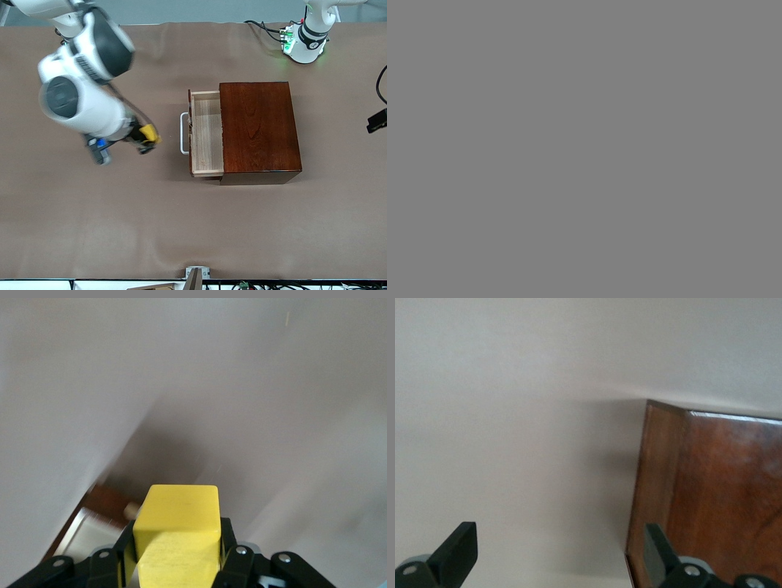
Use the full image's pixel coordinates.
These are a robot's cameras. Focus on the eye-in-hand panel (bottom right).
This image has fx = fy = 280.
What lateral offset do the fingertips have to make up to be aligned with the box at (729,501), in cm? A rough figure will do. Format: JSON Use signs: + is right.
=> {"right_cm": 21}
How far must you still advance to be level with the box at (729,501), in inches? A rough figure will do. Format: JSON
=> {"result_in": 8}
